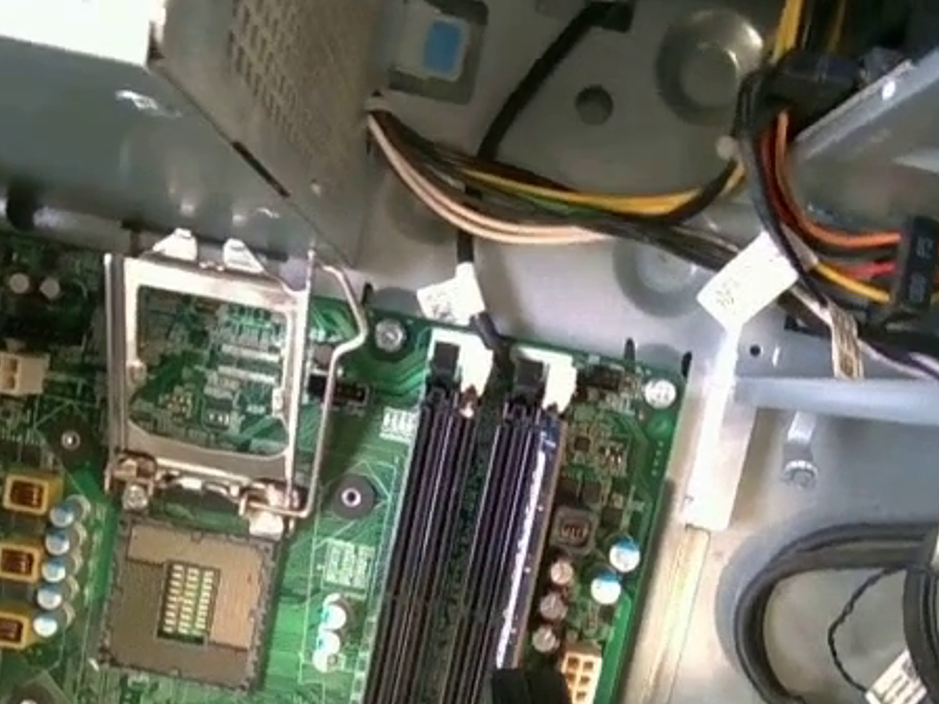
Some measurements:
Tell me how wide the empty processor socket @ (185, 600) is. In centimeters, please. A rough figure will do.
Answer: About 4 centimeters.
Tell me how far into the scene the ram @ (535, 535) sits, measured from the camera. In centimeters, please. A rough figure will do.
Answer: About 21 centimeters.
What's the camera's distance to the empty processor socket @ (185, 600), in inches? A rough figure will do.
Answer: About 9 inches.
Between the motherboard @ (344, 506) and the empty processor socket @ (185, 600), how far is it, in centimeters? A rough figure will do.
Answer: About 5 centimeters.
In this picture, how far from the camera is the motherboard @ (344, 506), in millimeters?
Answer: About 220 millimeters.
